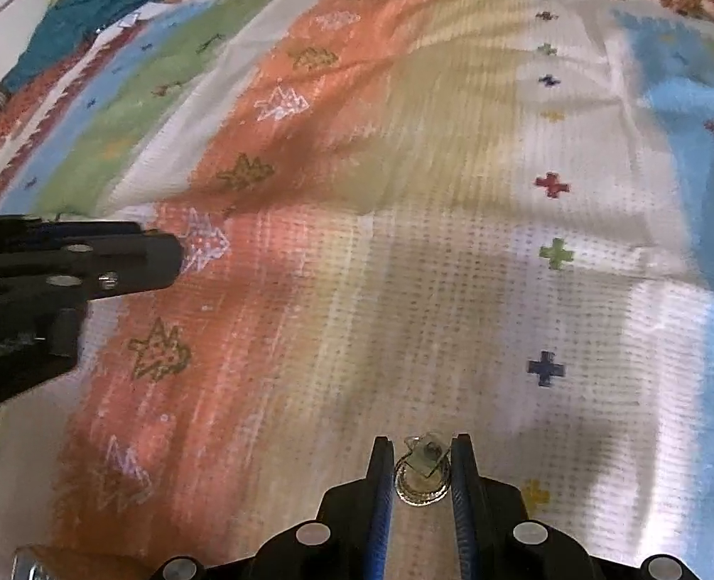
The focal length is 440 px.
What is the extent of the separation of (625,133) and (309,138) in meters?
0.208

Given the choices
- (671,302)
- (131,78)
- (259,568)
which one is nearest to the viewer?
(259,568)

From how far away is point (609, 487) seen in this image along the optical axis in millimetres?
138

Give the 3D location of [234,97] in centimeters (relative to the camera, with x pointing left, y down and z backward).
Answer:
(10.3, -15.5, -32.0)

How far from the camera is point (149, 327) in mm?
223

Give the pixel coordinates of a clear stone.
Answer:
[423, 470]

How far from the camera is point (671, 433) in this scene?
0.144m

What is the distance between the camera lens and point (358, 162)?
0.250 m

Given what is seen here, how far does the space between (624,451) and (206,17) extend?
1.953 ft

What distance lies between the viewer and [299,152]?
0.271 m

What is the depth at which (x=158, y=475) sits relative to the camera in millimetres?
181

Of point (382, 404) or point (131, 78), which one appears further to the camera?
point (131, 78)

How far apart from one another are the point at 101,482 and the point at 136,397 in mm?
49

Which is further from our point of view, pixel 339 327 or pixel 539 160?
pixel 539 160

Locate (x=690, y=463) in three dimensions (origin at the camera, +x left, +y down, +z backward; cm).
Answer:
(-14.2, 7.2, -13.6)

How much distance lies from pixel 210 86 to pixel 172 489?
31.4 centimetres

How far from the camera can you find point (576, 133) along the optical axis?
241 millimetres

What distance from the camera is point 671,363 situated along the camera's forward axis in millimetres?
158
